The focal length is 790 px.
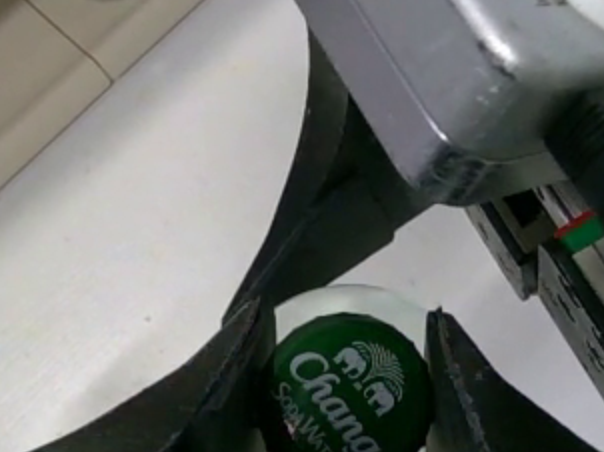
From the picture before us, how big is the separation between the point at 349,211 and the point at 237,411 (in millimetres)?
118

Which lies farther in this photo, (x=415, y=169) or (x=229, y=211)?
(x=229, y=211)

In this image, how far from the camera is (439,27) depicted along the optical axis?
0.08m

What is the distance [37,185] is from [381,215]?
377mm

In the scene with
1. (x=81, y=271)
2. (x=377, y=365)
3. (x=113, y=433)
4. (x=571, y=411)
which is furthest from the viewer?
(x=81, y=271)

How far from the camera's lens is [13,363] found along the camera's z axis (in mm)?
514

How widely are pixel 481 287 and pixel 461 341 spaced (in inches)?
15.27

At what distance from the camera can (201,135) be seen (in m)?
0.55

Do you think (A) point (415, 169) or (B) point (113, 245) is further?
(B) point (113, 245)

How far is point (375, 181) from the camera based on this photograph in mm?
202

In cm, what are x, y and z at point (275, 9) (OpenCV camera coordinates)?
(-1.8, -15.5, 56.5)

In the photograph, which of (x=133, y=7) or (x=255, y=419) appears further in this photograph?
(x=133, y=7)

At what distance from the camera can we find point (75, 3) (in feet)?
1.79

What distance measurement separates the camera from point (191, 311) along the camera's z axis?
1.691ft

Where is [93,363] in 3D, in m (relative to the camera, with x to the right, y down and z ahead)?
(-0.131, 0.087, 0.511)

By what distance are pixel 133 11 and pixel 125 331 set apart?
0.701 ft

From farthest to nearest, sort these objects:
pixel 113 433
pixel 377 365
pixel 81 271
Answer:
pixel 81 271, pixel 377 365, pixel 113 433

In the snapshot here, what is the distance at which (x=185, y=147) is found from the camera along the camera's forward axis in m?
0.54

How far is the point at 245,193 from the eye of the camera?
0.53 metres

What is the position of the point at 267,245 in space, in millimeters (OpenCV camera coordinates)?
(-9, 5, 216)

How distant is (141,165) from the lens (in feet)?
1.78

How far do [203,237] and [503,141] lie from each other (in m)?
0.45

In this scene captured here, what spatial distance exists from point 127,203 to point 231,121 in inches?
3.49
